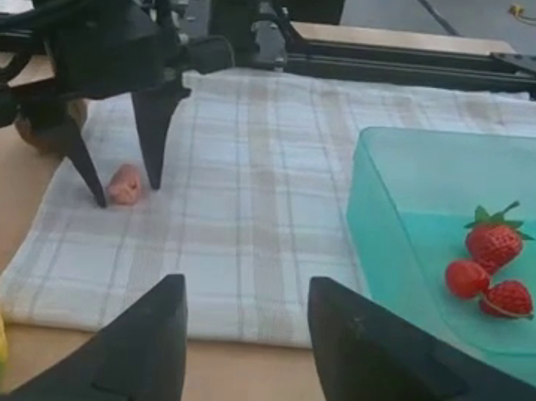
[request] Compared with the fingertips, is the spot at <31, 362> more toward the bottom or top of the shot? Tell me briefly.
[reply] The spot at <31, 362> is nearer the bottom of the shot than the fingertips.
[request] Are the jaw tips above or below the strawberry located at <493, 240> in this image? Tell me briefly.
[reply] In the image, the jaw tips are below the strawberry located at <493, 240>.
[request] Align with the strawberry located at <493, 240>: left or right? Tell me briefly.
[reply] Right, as far as I can tell.
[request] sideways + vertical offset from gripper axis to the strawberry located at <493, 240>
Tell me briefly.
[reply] Shift 0.184 m right and 0.065 m down.
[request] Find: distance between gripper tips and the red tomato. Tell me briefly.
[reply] The fingertips are 0.248 m from the red tomato.
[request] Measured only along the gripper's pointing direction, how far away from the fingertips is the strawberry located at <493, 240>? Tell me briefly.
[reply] Around 0.198 m forward.
